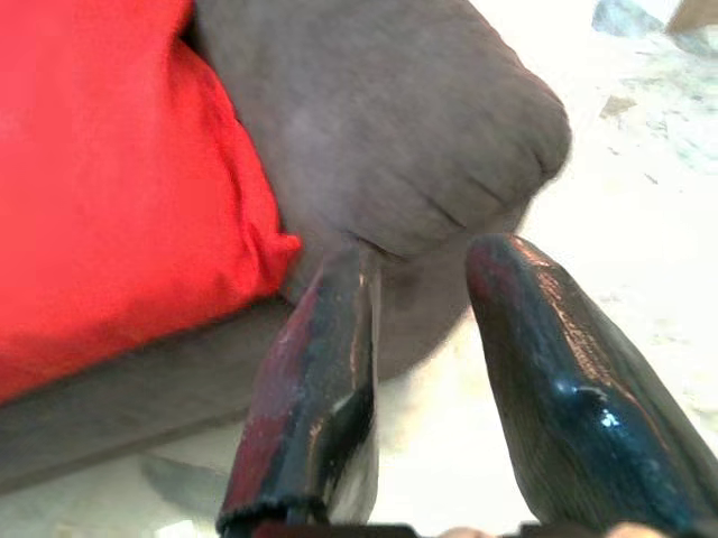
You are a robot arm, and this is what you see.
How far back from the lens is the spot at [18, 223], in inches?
11.5 inches
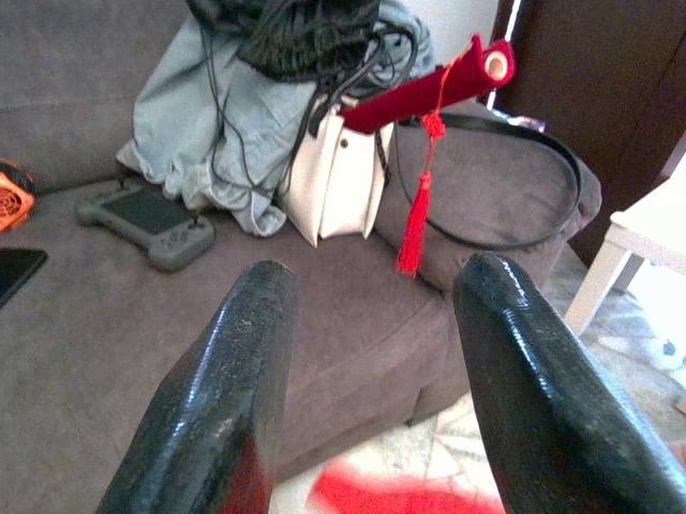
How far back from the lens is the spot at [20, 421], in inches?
16.2 inches
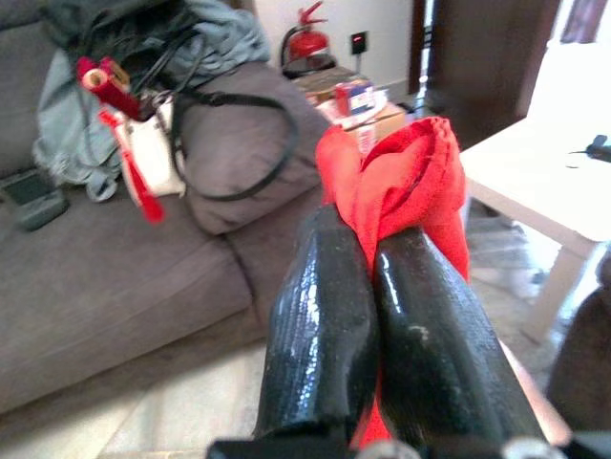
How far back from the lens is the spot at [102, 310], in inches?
25.1 inches
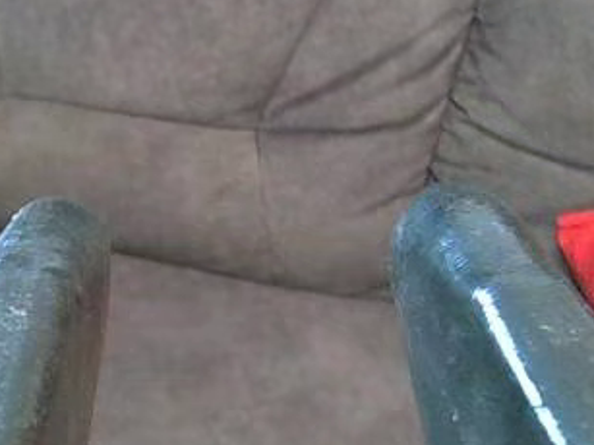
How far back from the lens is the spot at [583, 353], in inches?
2.6 inches
